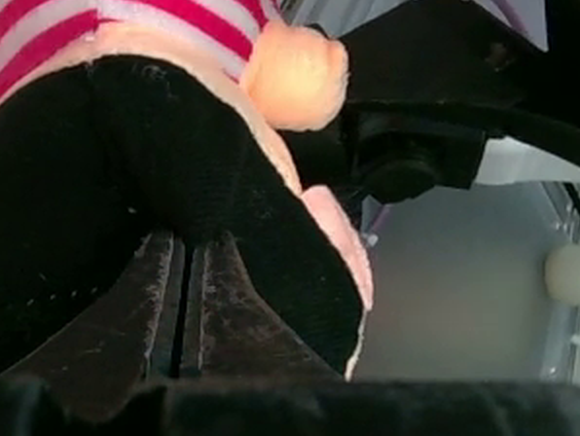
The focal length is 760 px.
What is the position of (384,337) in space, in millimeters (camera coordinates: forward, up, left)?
(609, -92, -72)

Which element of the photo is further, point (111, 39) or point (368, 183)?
point (368, 183)

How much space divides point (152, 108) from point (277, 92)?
0.05m

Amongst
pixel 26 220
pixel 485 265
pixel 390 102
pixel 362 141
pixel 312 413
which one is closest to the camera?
pixel 312 413

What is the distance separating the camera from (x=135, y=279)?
0.11 m

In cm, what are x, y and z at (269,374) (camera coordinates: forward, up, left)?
(7.9, -1.6, 0.2)

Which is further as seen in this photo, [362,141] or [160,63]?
[362,141]

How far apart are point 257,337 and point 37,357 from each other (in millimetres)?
25

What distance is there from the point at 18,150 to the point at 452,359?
601mm

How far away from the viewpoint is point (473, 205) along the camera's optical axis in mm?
761

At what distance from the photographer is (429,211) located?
0.68 metres

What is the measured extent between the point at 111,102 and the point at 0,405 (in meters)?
0.12

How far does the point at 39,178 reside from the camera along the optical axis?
14.3 centimetres

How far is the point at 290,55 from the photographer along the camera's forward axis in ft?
0.64

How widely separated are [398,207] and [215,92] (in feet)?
1.60

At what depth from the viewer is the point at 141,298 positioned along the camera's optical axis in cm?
10.2

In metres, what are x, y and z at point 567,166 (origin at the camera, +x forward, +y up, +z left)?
(0.426, 0.029, -0.150)

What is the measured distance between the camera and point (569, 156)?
0.772 ft

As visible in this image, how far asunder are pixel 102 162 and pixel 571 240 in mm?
889

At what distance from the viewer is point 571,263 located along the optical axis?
0.87m

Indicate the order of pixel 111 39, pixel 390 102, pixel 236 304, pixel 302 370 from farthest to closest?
pixel 390 102 → pixel 111 39 → pixel 236 304 → pixel 302 370

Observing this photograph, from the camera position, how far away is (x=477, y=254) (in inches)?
29.89
